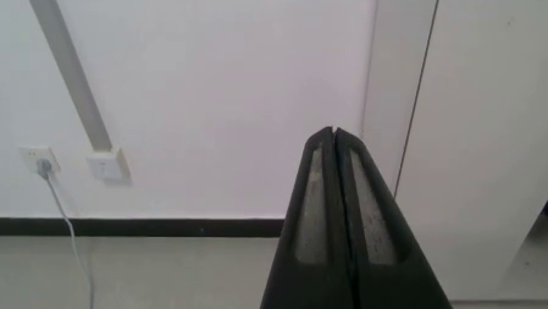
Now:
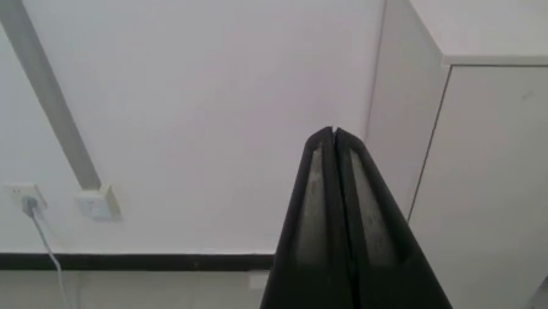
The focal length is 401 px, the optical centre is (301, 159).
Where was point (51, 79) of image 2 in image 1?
[67, 38]
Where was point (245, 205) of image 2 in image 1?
[251, 167]
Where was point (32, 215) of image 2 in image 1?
[46, 178]
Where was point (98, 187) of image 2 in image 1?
[109, 148]
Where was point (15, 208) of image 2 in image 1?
[30, 171]
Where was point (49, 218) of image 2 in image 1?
[62, 181]
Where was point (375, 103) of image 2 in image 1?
[374, 58]
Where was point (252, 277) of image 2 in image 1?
[256, 242]
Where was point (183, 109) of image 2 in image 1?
[192, 68]
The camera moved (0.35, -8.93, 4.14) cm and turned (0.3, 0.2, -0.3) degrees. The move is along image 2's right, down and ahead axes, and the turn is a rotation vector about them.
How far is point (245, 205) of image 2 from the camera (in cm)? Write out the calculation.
In image 1: (251, 167)
Lens distortion: small
Without the rotation = (251, 167) rotated by (-0.3, -0.2, 0.3) degrees = (250, 169)
Shift in y = 169 − 205 = -36 px
Pixels from centre = 169 − 159 = 10 px
Depth = (focal length × move down − pixels from centre × move ahead) ÷ shift = (401 × (-8.93) − 10 × 4.14) ÷ (-36) = (-3580.93 − 41.4) ÷ (-36) = -3622.33 ÷ (-36) = 100.6 cm
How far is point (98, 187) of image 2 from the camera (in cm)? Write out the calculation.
In image 1: (109, 148)
Lens distortion: small
Without the rotation = (109, 148) rotated by (-0.3, -0.2, 0.3) degrees = (107, 149)
Shift in y = 149 − 187 = -38 px
Pixels from centre = 149 − 159 = -10 px
Depth = (focal length × move down − pixels from centre × move ahead) ÷ shift = (401 × (-8.93) − (-10) × 4.14) ÷ (-38) = (-3580.93 − (-41.4)) ÷ (-38) = -3539.53 ÷ (-38) = 93.1 cm
